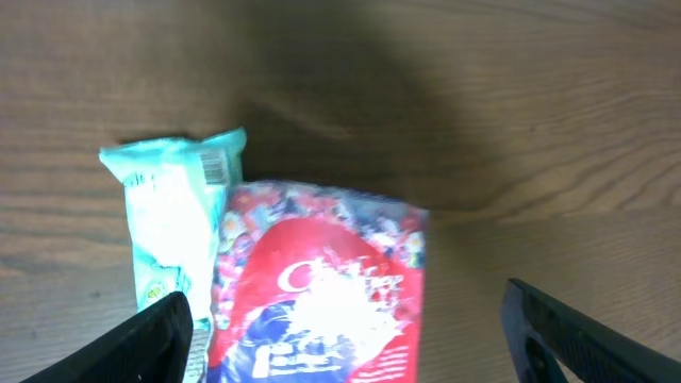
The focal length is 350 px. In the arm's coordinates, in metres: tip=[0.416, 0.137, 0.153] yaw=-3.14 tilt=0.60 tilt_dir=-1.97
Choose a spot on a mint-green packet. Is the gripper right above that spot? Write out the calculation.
Mint-green packet: pixel (178, 173)
Going straight down, the gripper lands at: (295, 279)
Offset right in the picture ~ -0.066 m
Offset up in the picture ~ 0.056 m
Picture right, in the arm's axes = (cos(yaw), sin(yaw)) = (cos(-3.14), sin(-3.14)) = (-1.000, -0.002)
Picture up, in the arm's axes = (-sin(yaw), cos(yaw)) = (0.002, -1.000)
Move = offset right * picture right + offset up * picture up = -0.066 * (-1.000, -0.002) + 0.056 * (0.002, -1.000) = (0.066, -0.056) m
New position = tip + move = (0.416, 0.137) + (0.066, -0.056) = (0.482, 0.081) m
Length of the move = sqrt(0.066**2 + (-0.056)**2) = 0.087 m
Lined up (within 0.02 m)? 0.087 >= 0.02, so no
